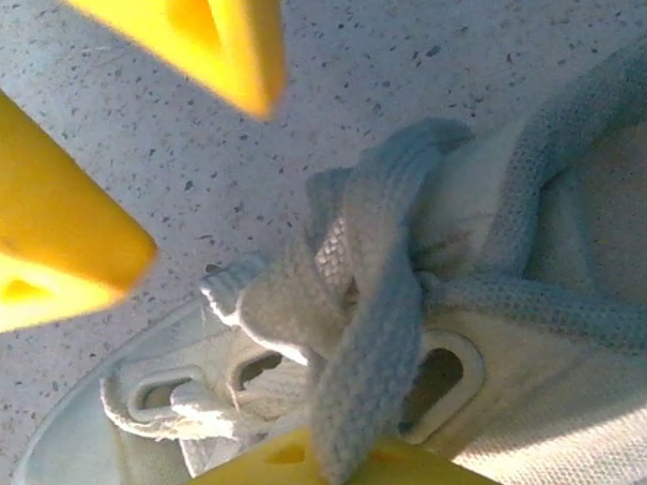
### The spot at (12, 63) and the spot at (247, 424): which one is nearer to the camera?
Should be the spot at (247, 424).

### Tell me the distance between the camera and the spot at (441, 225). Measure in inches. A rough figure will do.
I'd estimate 4in.

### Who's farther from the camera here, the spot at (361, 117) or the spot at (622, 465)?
I'd go with the spot at (361, 117).

